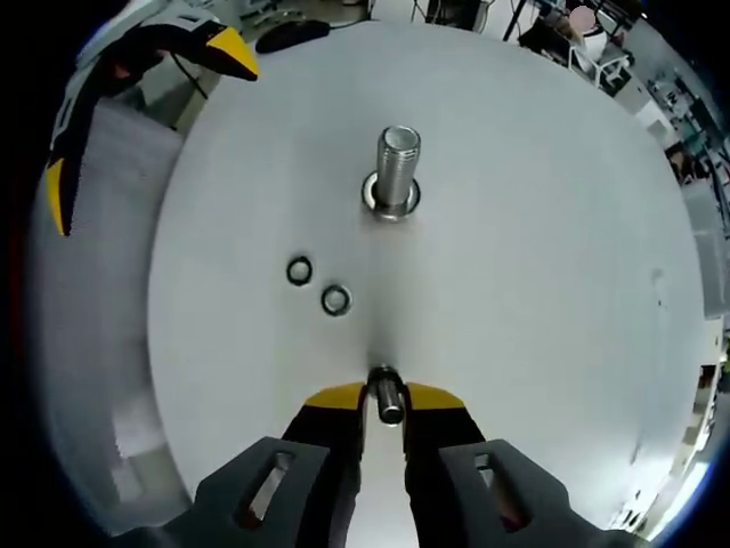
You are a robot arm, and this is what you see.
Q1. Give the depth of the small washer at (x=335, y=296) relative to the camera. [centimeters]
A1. Maybe 14.6 cm.

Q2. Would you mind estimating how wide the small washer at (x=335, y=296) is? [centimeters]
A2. Close to 1.9 cm.

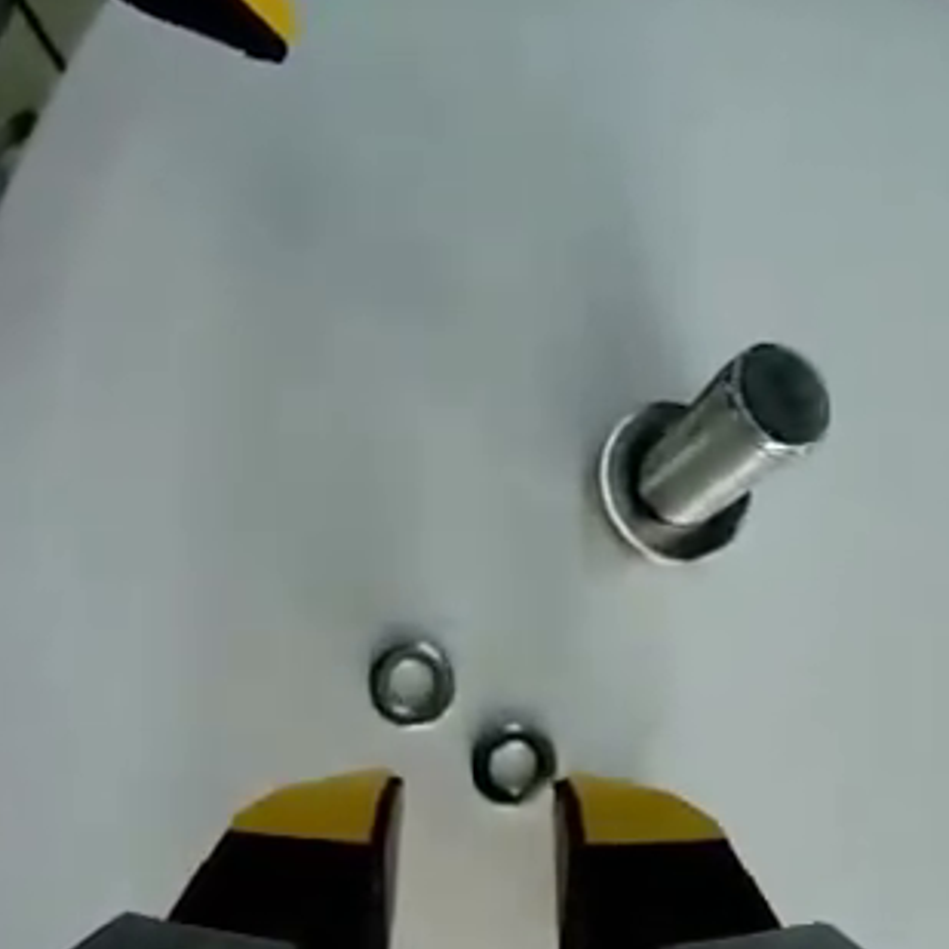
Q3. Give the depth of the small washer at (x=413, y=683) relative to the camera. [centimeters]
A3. Maybe 14.2 cm.

